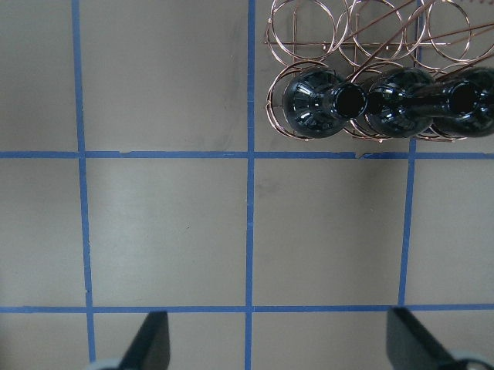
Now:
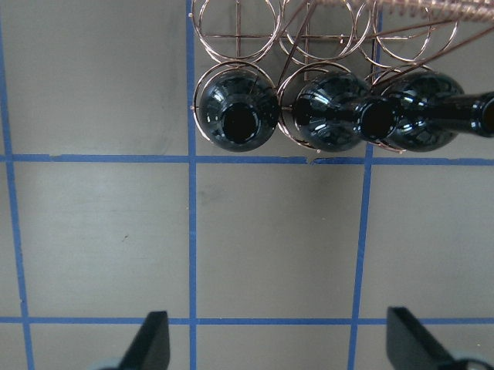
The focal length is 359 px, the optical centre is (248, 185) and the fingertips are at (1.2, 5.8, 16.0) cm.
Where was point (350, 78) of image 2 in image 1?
[415, 71]
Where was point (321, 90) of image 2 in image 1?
[391, 84]
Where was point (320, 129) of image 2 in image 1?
[392, 116]
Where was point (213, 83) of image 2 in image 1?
[295, 80]
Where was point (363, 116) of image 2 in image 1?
[452, 97]
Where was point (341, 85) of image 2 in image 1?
[409, 78]
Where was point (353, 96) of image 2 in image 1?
[422, 86]
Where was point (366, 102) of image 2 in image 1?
[447, 86]
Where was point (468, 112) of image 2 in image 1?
out of view
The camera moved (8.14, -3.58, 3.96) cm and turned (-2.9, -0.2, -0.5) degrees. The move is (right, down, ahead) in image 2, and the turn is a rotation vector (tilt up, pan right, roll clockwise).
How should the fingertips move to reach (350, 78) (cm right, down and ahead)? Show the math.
In image 1: (415, 71)
Lens distortion: small
With the camera's turn undone = (415, 71) rotated by (2.9, 0.2, 0.5) degrees = (421, 52)
Disparity in x = 421 − 350 = 71 px
Pixels from centre = 421 − 248 = 173 px
Depth = (focal length × move right − pixels from centre × move ahead) / disparity = (359 × 8.14 − 173 × 3.96) / 71 = (2922.26 − 685.08) / 71 = 2237.18 / 71 = 31.5 cm
Right of the camera = (x − centre x) × depth / focal length = (350 − 248) × 31.5 / 359 = 8.9 cm
Down from the camera = (y − centre y) × depth / focal length = (78 − 185) × 31.5 / 359 = -9.4 cm
From the fingertips = (right, down, depth) − fingertips = (8.9, -9.4, 31.5) − (1.2, 5.8, 16.0) = (7.7, -15.2, 15.5) cm
Would closing now pinch that exact spot? no
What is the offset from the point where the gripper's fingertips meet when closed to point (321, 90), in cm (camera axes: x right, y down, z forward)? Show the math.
In image 1: (391, 84)
Lens distortion: small
With the camera's turn undone = (391, 84) rotated by (2.9, 0.2, 0.5) degrees = (396, 65)
Disparity in x = 396 − 321 = 75 px
Pixels from centre = 396 − 248 = 148 px
Depth = (focal length × move right − pixels from centre × move ahead) / disparity = (359 × 8.14 − 148 × 3.96) / 75 = (2922.26 − 586.08) / 75 = 2336.18 / 75 = 31.1 cm
Right of the camera = (x − centre x) × depth / focal length = (321 − 248) × 31.1 / 359 = 6.3 cm
Down from the camera = (y − centre y) × depth / focal length = (90 − 185) × 31.1 / 359 = -8.2 cm
From the fingertips = (right, down, depth) − fingertips = (6.3, -8.2, 31.1) − (1.2, 5.8, 16.0) = (5.1, -14.0, 15.1) cm
Would closing now pinch that exact spot? no
